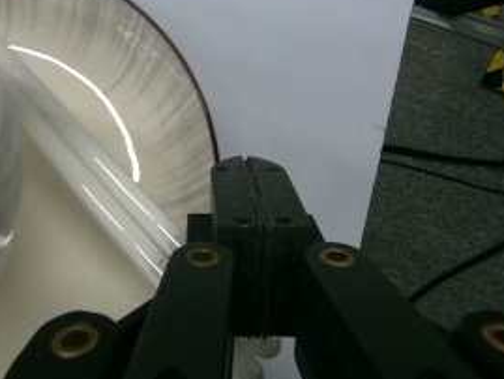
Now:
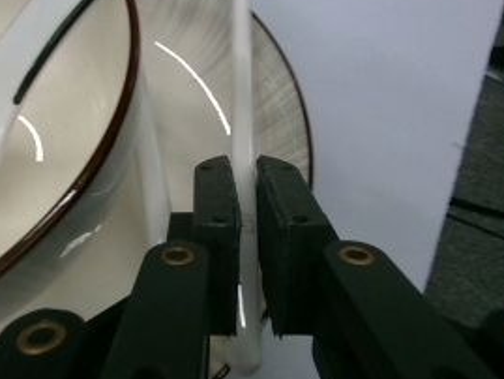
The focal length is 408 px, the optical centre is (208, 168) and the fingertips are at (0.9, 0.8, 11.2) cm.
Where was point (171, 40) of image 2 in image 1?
[76, 54]
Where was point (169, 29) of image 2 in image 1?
[72, 42]
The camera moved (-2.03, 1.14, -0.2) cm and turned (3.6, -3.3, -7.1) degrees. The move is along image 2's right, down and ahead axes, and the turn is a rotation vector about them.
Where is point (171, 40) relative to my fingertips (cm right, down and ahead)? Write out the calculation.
Match in image 1: (76, 54)
Lens distortion: small
Corrected for the turn = (76, 54) rotated by (-3.6, 3.3, 7.1) degrees = (116, 69)
Disparity in x = 116 − 171 = -55 px
Pixels from centre = 116 − 208 = -92 px
Depth = (focal length × move right − pixels from centre × move ahead) / disparity = (408 × (-2.03) − (-92) × (-0.2)) / (-55) = (-828.24 − 18.4) / (-55) = -846.64 / (-55) = 15.4 cm
Right of the camera = (x − centre x) × depth / focal length = (171 − 208) × 15.4 / 408 = -1.4 cm
Down from the camera = (y − centre y) × depth / focal length = (40 − 168) × 15.4 / 408 = -4.8 cm
From the fingertips = (right, down, depth) − fingertips = (-1.4, -4.8, 15.4) − (0.9, 0.8, 11.2) = (-2.3, -5.6, 4.2) cm
Between the fingers? no
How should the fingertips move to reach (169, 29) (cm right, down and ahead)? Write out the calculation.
Match in image 1: (72, 42)
Lens distortion: small
Corrected for the turn = (72, 42) rotated by (-3.6, 3.3, 7.1) degrees = (114, 58)
Disparity in x = 114 − 169 = -55 px
Pixels from centre = 114 − 208 = -94 px
Depth = (focal length × move right − pixels from centre × move ahead) / disparity = (408 × (-2.03) − (-94) × (-0.2)) / (-55) = (-828.24 − 18.8) / (-55) = -847.04 / (-55) = 15.4 cm
Right of the camera = (x − centre x) × depth / focal length = (169 − 208) × 15.4 / 408 = -1.5 cm
Down from the camera = (y − centre y) × depth / focal length = (29 − 168) × 15.4 / 408 = -5.2 cm
From the fingertips = (right, down, depth) − fingertips = (-1.5, -5.2, 15.4) − (0.9, 0.8, 11.2) = (-2.4, -6.0, 4.2) cm
Between the fingers? no
